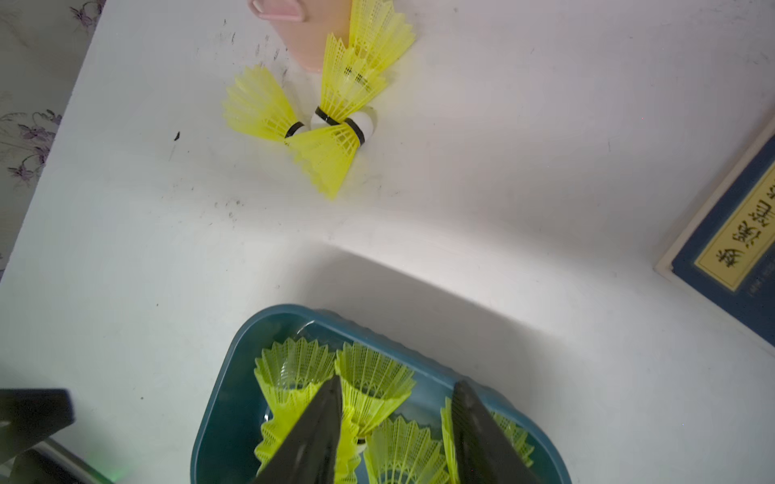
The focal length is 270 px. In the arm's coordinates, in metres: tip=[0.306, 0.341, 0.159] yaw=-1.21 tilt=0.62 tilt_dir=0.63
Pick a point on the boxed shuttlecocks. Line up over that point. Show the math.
Boxed shuttlecocks: at (369, 381)
Going straight down, the gripper lands at: (420, 325)
Offset right in the picture ≈ -0.036 m
Offset up in the picture ≈ -0.036 m
Picture right, in the arm's axes = (cos(yaw), sin(yaw)) = (cos(-1.21), sin(-1.21)) = (0.353, -0.936)
Picture up, in the arm's axes = (-sin(yaw), cos(yaw)) = (0.936, 0.353)
Move = offset right * picture right + offset up * picture up = -0.036 * (0.353, -0.936) + (-0.036) * (0.936, 0.353) = (-0.046, 0.021) m
New position = tip + move = (0.306, 0.341) + (-0.046, 0.021) = (0.260, 0.362) m
Length of the move = sqrt((-0.046)^2 + 0.021^2) = 0.051 m
Already lined up (within 0.02 m)? 0.051 >= 0.02, so no
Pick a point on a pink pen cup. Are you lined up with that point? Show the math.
Pink pen cup: at (311, 41)
Going straight down, the gripper lands at: (420, 325)
Offset right in the picture ≈ -0.093 m
Offset up in the picture ≈ 0.235 m
Picture right, in the arm's axes = (cos(yaw), sin(yaw)) = (cos(-1.21), sin(-1.21)) = (0.353, -0.936)
Picture up, in the arm's axes = (-sin(yaw), cos(yaw)) = (0.936, 0.353)
Move = offset right * picture right + offset up * picture up = -0.093 * (0.353, -0.936) + 0.235 * (0.936, 0.353) = (0.187, 0.170) m
New position = tip + move = (0.306, 0.341) + (0.187, 0.170) = (0.493, 0.511) m
Length of the move = sqrt(0.187^2 + 0.170^2) = 0.253 m
Lined up (within 0.02 m)? 0.253 >= 0.02, so no
